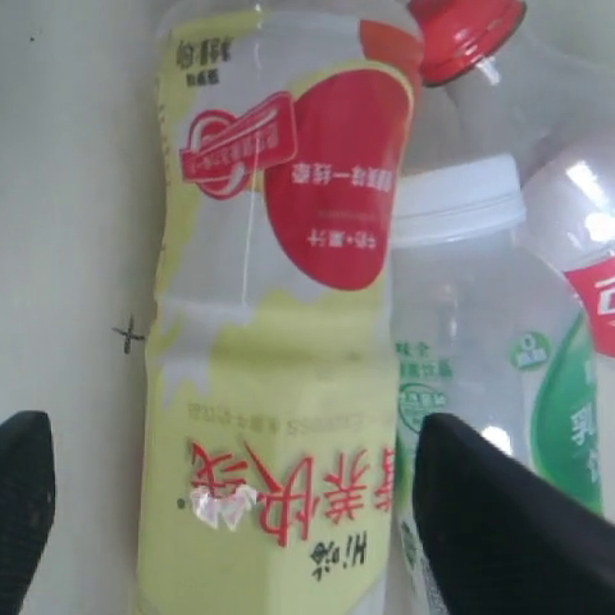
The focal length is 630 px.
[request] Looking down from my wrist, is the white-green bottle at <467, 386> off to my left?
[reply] no
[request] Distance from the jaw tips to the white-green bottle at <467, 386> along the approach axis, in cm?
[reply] 3.1
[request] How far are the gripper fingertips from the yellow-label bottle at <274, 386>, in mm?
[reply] 15
